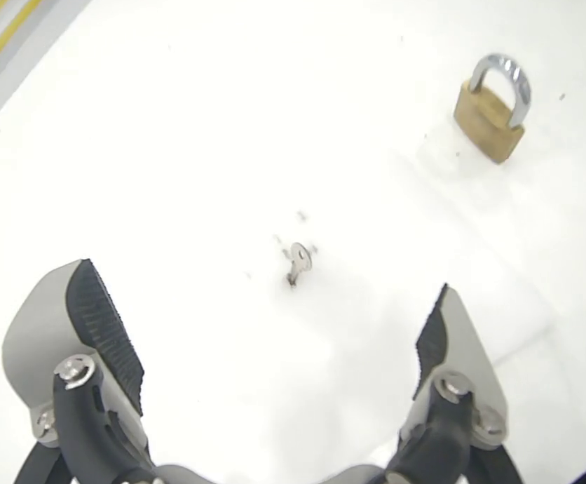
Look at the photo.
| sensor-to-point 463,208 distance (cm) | 21.4 |
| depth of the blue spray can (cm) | Not in frame |
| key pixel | 297,258 |
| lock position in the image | 490,117 |
